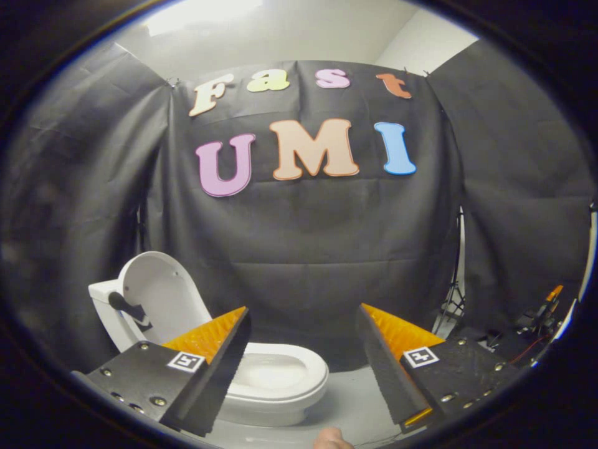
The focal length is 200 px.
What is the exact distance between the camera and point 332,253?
0.791m

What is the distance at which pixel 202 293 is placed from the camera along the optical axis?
0.848 m

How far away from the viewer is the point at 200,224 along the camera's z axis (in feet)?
2.834

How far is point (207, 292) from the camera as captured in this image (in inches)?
33.31

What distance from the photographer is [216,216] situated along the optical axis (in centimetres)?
85.6

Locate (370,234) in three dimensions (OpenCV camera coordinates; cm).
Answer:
(28.6, 4.3, 77.7)

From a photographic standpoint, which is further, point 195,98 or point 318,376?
point 195,98

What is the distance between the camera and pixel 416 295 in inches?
30.13

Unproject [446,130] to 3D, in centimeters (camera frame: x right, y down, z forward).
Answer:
(78.3, -59.8, 76.7)

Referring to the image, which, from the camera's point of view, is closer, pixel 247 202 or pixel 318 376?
pixel 318 376

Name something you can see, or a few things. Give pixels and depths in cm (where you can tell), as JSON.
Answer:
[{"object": "cloth wall", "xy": [305, 249], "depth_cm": 80.5}, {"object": "tank", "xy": [101, 292]}]

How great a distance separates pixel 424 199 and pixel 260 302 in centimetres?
87.2

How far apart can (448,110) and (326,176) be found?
90.6cm

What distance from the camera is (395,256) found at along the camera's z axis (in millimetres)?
756

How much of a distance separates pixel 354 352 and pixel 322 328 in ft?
0.763

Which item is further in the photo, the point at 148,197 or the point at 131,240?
the point at 148,197

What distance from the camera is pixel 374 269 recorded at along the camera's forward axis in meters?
0.763

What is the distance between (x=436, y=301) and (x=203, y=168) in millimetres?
1392
